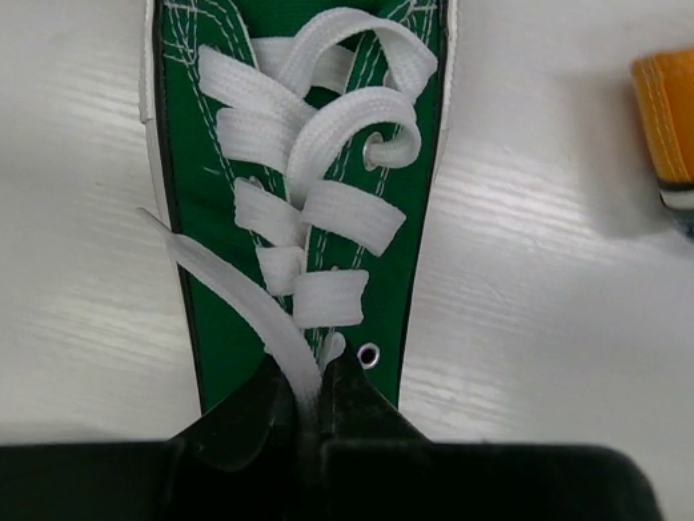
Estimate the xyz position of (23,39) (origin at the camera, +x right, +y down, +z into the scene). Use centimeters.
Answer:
(-12.0, -8.2, 19.4)

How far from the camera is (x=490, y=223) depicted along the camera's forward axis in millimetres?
211

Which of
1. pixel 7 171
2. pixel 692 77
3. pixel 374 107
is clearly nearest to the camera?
pixel 374 107

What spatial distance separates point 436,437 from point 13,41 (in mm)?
227

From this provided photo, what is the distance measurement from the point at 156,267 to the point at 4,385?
8.1 cm

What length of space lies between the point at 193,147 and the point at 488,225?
126 millimetres

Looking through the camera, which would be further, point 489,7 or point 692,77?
point 489,7

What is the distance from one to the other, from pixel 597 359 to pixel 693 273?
0.173 feet

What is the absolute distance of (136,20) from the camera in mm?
195

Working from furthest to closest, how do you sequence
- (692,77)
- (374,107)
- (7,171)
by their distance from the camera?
1. (7,171)
2. (692,77)
3. (374,107)

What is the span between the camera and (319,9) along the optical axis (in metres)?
0.124

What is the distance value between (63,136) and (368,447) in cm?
20.7

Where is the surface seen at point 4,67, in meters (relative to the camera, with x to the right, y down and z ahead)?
(-0.128, -0.072, 0.194)

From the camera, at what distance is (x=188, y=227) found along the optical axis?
0.134 metres

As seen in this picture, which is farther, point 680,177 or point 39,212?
point 39,212

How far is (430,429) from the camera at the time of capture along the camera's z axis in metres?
0.220

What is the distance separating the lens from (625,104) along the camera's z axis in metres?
0.209

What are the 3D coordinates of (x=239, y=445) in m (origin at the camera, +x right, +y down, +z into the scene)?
(-0.016, 0.027, 0.073)

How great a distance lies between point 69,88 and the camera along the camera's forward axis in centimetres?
19.7

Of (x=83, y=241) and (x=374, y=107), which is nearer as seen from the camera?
(x=374, y=107)

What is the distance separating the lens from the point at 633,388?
8.76 inches

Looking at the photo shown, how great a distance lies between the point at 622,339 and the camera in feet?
0.721

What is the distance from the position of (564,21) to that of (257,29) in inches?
5.35
